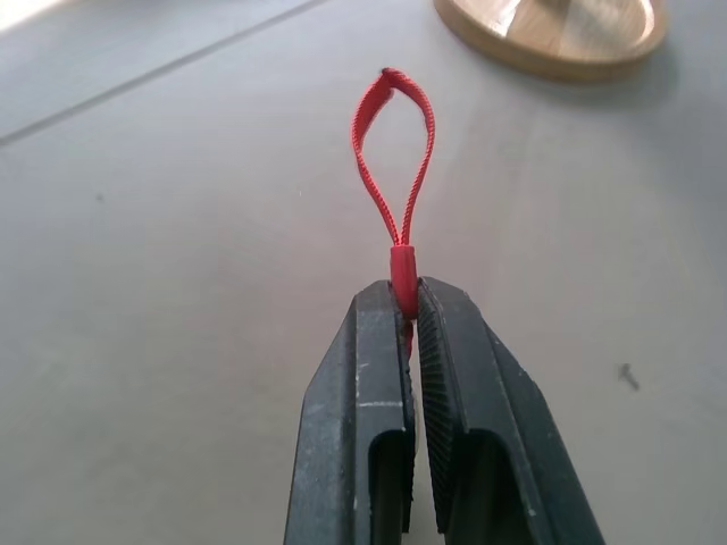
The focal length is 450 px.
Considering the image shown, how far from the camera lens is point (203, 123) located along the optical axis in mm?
178

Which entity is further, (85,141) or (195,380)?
(85,141)

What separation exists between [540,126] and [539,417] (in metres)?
0.172

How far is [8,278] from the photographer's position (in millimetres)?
137

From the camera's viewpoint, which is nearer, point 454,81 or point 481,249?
point 481,249

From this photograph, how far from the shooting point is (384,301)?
3.38 inches

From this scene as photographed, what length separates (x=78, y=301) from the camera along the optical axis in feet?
0.445

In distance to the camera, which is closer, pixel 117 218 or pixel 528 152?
pixel 117 218

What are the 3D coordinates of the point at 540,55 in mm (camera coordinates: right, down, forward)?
(85, -106, 214)

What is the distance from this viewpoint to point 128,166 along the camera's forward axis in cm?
16.3

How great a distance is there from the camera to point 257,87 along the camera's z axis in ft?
0.627

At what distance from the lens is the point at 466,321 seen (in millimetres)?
76

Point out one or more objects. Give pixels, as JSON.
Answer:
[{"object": "red keychain", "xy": [400, 192]}]

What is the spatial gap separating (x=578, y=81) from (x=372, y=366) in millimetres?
214

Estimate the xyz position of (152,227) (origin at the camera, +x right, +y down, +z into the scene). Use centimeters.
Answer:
(-7.1, -1.6, 15.1)

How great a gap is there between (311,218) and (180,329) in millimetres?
57

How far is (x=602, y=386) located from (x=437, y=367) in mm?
95

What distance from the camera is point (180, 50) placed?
0.651 feet
